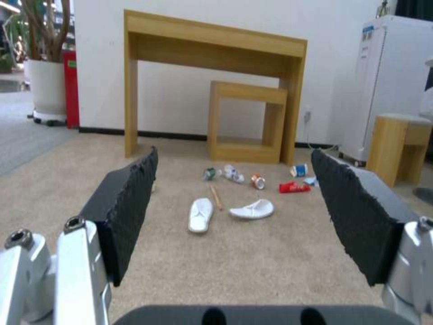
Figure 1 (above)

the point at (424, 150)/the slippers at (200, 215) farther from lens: the point at (424, 150)
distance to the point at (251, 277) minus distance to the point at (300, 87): -0.99 meters
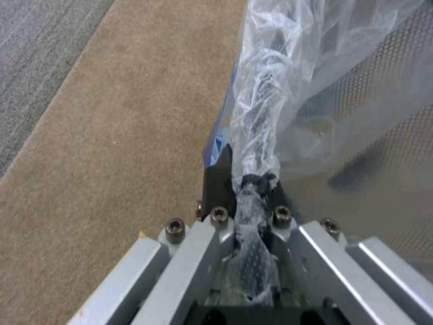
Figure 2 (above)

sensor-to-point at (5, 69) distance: 0.45 meters
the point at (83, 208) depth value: 0.34 meters
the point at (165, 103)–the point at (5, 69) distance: 0.34 meters
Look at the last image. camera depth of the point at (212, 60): 0.53 meters
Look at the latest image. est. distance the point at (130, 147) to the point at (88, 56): 0.23 meters
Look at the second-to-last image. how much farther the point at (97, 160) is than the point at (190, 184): 0.20 meters
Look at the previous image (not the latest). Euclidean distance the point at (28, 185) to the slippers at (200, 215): 0.91 meters
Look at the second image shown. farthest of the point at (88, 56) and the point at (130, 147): the point at (88, 56)
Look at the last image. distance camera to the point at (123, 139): 0.41 meters
